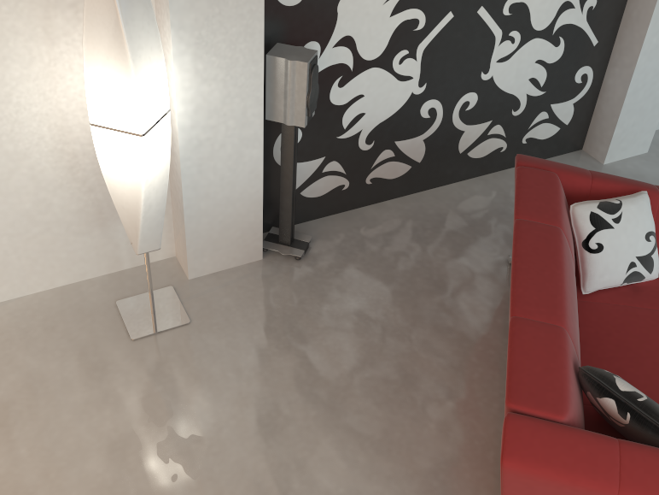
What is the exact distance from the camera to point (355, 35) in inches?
143

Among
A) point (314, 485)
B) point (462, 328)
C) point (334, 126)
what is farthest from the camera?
point (334, 126)

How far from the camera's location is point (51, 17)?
9.60 ft

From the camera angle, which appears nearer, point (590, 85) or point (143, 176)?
point (143, 176)

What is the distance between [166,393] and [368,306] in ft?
3.46

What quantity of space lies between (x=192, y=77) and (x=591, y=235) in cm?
182

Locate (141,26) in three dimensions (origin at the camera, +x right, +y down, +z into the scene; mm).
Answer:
(-667, -780, 2664)

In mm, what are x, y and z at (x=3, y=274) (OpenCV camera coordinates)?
(-1501, 121, 3511)

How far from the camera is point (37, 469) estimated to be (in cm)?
291

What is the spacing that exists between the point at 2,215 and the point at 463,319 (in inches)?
85.4

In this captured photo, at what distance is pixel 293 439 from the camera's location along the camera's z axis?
10.1 ft

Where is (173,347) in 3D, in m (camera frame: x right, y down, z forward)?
(-0.70, 0.45, 3.44)

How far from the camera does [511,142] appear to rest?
15.2 ft

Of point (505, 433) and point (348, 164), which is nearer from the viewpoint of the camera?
point (505, 433)

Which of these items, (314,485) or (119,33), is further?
(314,485)

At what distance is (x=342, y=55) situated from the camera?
3.67 m

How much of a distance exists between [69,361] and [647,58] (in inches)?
142

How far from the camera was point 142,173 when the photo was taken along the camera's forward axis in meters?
2.95

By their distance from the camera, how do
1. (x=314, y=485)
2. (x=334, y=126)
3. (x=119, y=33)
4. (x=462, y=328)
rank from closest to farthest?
(x=119, y=33), (x=314, y=485), (x=462, y=328), (x=334, y=126)

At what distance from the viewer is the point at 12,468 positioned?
9.56ft

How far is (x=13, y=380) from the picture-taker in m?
3.24

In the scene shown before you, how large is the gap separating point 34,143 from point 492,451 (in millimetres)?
2295

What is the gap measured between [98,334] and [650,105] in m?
3.57
